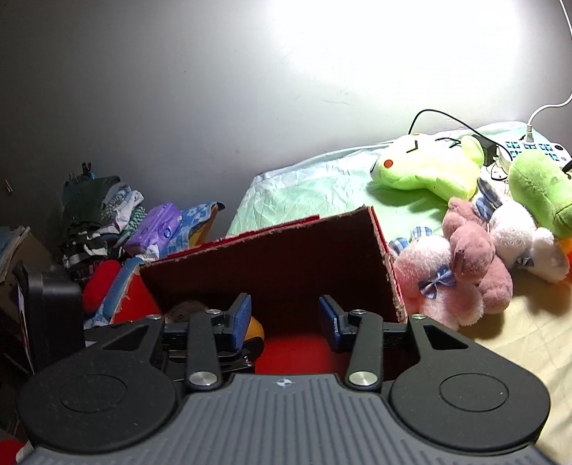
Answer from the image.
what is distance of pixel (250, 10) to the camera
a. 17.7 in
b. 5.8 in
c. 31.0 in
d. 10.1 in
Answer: a
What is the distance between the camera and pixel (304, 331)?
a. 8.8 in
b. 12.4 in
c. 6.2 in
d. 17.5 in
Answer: b
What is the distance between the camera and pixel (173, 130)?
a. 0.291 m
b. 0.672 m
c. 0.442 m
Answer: b
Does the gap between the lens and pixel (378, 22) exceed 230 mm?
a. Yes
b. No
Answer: a
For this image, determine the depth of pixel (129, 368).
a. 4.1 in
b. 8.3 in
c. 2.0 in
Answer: c
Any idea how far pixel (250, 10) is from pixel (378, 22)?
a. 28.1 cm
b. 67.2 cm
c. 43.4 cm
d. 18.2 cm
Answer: a
